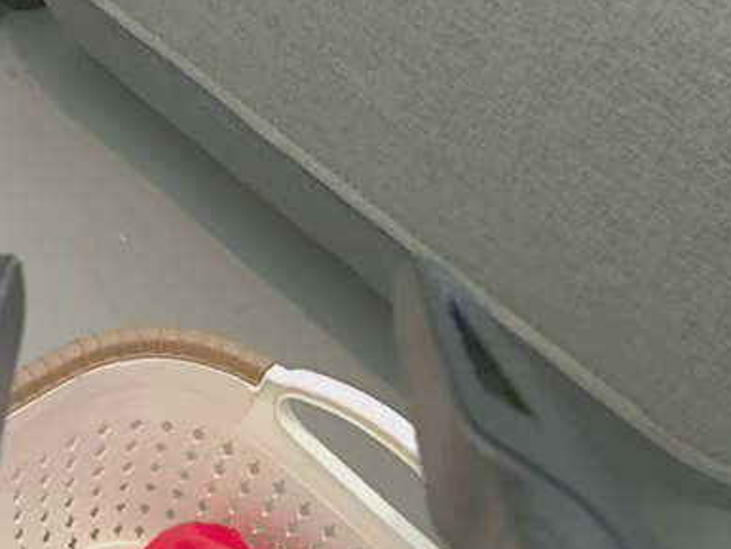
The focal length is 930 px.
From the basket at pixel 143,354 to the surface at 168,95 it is 22.8 cm.
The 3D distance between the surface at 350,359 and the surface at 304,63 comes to 19.1 cm.
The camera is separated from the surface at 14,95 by 59.4 cm.
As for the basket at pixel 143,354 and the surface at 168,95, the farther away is the surface at 168,95.
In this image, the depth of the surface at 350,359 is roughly 55.5 cm.
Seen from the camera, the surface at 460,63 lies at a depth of 39.1 cm.
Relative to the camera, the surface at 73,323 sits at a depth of 50.4 cm.
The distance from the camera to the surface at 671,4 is 34.5 cm.
